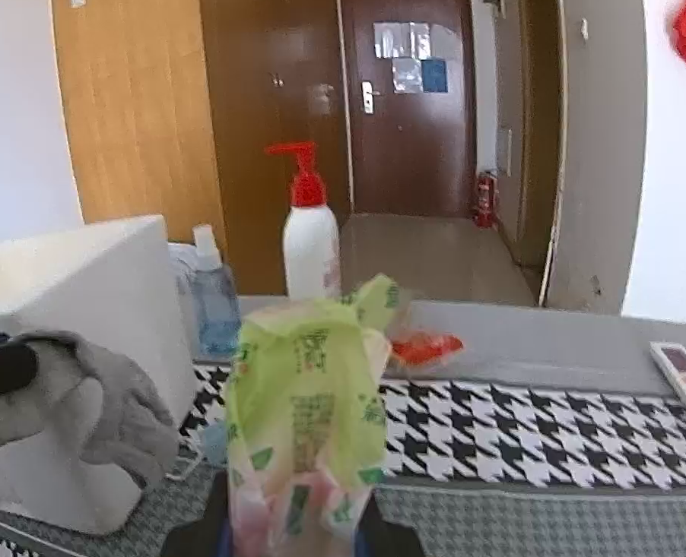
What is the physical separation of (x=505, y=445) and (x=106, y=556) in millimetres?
287

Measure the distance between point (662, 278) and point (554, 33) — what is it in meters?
1.735

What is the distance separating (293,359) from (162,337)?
0.815 ft

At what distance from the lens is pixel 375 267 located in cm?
278.1

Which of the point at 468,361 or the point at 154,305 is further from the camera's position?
the point at 468,361

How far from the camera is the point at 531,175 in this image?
8.412ft

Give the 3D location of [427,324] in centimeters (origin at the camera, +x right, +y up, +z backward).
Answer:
(9.1, -4.8, -49.1)

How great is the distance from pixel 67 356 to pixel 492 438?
289mm

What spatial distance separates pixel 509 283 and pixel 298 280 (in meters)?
2.361

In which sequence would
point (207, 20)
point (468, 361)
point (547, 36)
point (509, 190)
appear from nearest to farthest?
point (468, 361) → point (207, 20) → point (547, 36) → point (509, 190)

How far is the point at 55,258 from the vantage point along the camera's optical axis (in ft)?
1.095

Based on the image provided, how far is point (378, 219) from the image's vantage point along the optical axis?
3768 mm

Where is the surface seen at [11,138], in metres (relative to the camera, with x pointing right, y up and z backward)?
(-1.019, 0.506, -1.170)

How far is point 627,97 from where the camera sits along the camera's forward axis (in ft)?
3.744

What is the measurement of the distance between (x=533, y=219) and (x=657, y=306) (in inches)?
60.05

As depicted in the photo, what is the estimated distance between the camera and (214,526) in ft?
0.281

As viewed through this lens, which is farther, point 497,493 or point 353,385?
point 497,493

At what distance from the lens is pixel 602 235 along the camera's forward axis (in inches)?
55.70

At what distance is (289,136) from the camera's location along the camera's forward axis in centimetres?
218.3

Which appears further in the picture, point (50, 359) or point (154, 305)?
point (154, 305)

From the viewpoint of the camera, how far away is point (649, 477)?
26.9 cm

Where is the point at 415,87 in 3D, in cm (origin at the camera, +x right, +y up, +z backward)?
(60.2, 155.4, -350.5)

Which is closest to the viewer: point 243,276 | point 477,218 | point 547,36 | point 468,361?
point 468,361
